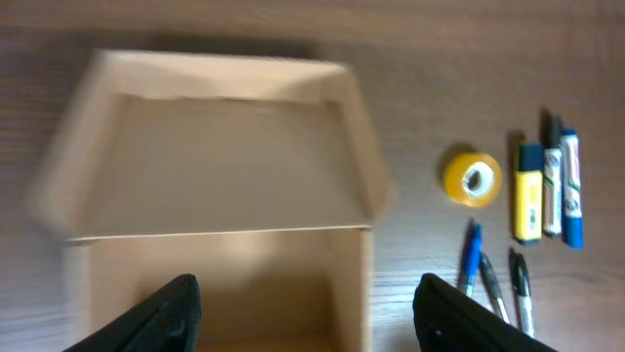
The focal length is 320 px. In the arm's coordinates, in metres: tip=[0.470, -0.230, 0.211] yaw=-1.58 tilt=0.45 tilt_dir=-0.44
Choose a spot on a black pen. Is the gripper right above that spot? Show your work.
Black pen: pixel (489, 278)
Where the gripper would land: (276, 216)
Gap right in the picture ≈ 0.248 m
Gap up in the picture ≈ -0.095 m
Picture right, in the arm's axes = (cos(yaw), sin(yaw)) = (cos(-1.58), sin(-1.58)) = (-0.009, -1.000)
Picture up, in the arm's axes = (-sin(yaw), cos(yaw)) = (1.000, -0.009)
Move = gap right * picture right + gap up * picture up = 0.248 * (-0.009, -1.000) + (-0.095) * (1.000, -0.009) = (-0.097, -0.247) m
Target = tip + move = (0.470, -0.230) + (-0.097, -0.247) = (0.373, -0.477) m
Length of the move = sqrt((-0.097)^2 + (-0.247)^2) = 0.265 m
Lined up (within 0.02 m)? 0.265 >= 0.02, so no
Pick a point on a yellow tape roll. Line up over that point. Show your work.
Yellow tape roll: pixel (472, 177)
Where the gripper would land: (276, 216)
Gap right in the picture ≈ 0.215 m
Gap up in the picture ≈ 0.021 m
Picture right, in the arm's axes = (cos(yaw), sin(yaw)) = (cos(-1.58), sin(-1.58)) = (-0.009, -1.000)
Picture up, in the arm's axes = (-sin(yaw), cos(yaw)) = (1.000, -0.009)
Move = gap right * picture right + gap up * picture up = 0.215 * (-0.009, -1.000) + 0.021 * (1.000, -0.009) = (0.019, -0.215) m
Target = tip + move = (0.470, -0.230) + (0.019, -0.215) = (0.489, -0.445) m
Length of the move = sqrt(0.019^2 + (-0.215)^2) = 0.216 m
Lined up before moving (within 0.02 m)? 0.216 >= 0.02, so no
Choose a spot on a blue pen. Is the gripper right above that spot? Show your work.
Blue pen: pixel (573, 231)
Where the gripper would land: (276, 216)
Gap right in the picture ≈ 0.350 m
Gap up in the picture ≈ -0.043 m
Picture right, in the arm's axes = (cos(yaw), sin(yaw)) = (cos(-1.58), sin(-1.58)) = (-0.009, -1.000)
Picture up, in the arm's axes = (-sin(yaw), cos(yaw)) = (1.000, -0.009)
Move = gap right * picture right + gap up * picture up = 0.350 * (-0.009, -1.000) + (-0.043) * (1.000, -0.009) = (-0.046, -0.350) m
Target = tip + move = (0.470, -0.230) + (-0.046, -0.350) = (0.424, -0.580) m
Length of the move = sqrt((-0.046)^2 + (-0.350)^2) = 0.353 m
Lined up (within 0.02 m)? 0.353 >= 0.02, so no
